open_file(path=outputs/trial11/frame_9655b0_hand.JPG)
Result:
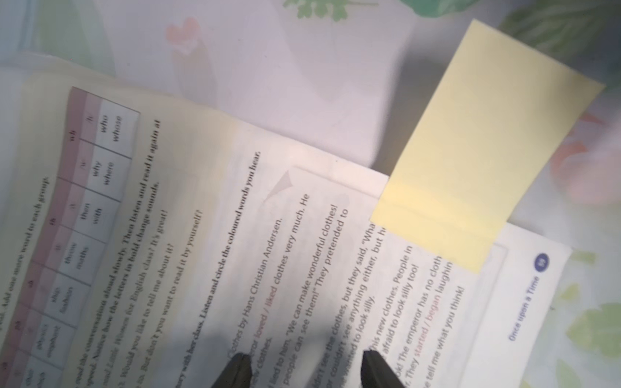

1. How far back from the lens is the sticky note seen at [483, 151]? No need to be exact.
about 11 centimeters
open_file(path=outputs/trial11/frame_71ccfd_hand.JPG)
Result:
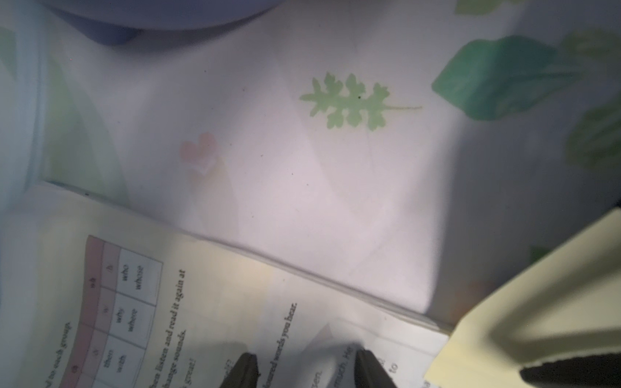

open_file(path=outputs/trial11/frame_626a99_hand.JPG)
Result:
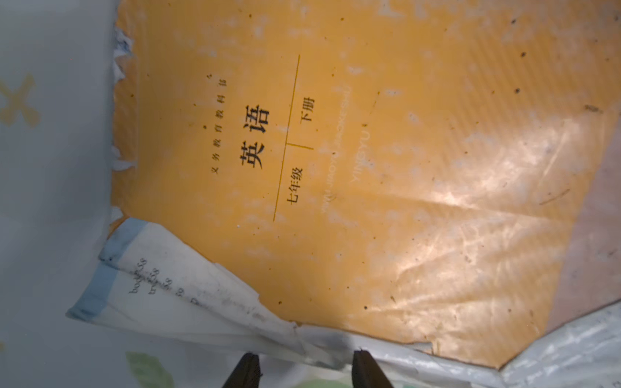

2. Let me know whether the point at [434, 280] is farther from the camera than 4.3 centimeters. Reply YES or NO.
YES
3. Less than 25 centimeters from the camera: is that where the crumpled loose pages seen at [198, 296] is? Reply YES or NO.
YES
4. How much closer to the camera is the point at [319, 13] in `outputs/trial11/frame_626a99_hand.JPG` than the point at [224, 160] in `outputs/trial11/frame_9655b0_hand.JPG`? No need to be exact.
2 centimeters
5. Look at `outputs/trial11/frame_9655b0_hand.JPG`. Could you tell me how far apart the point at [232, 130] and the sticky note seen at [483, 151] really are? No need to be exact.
about 11 centimeters
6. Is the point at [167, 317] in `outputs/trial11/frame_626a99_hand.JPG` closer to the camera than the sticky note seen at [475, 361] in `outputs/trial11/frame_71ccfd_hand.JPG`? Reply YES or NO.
NO
